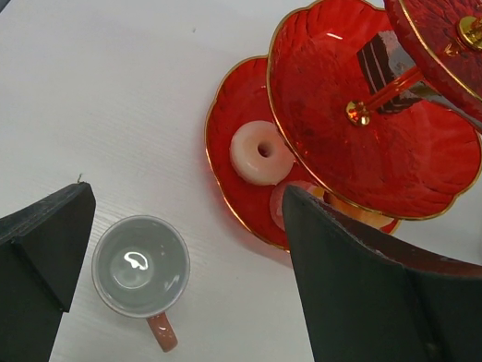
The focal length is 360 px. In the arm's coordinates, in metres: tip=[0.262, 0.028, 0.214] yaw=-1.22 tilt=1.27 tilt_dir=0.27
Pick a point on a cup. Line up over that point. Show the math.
Cup: at (140, 259)
Going straight down, the gripper lands at: (150, 235)
Gap right in the image ≈ -0.004 m
Gap up in the image ≈ -0.016 m
Image right, in the arm's axes = (cos(yaw), sin(yaw)) = (cos(-1.22), sin(-1.22)) = (0.344, -0.939)
Image up, in the arm's axes = (-sin(yaw), cos(yaw)) = (0.939, 0.344)
Move = gap right × image right + gap up × image up = -0.004 × (0.344, -0.939) + (-0.016) × (0.939, 0.344) = (-0.016, -0.002) m
New position = tip + move = (0.262, 0.028) + (-0.016, -0.002) = (0.246, 0.026) m
Length of the move = √((-0.016)² + (-0.002)²) = 0.016 m
Lined up already (within 0.02 m)? 0.016 < 0.02, so yes
